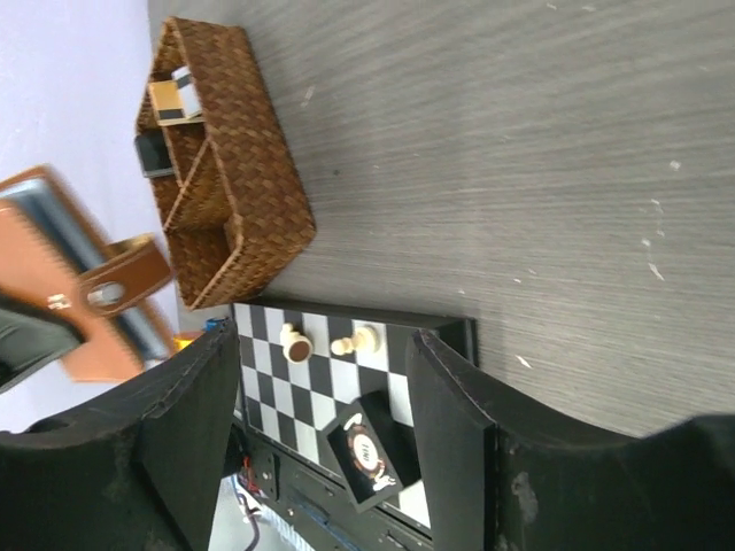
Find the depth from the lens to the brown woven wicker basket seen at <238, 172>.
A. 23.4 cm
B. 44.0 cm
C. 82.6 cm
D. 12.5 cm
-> B
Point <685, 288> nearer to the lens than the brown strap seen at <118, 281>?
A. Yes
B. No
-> B
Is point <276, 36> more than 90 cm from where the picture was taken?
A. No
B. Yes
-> A
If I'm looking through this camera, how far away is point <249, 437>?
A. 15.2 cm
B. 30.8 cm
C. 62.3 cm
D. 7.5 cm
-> C
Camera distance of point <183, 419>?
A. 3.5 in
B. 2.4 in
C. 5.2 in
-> A
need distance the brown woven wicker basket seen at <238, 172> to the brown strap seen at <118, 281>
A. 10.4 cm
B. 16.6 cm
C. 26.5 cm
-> C
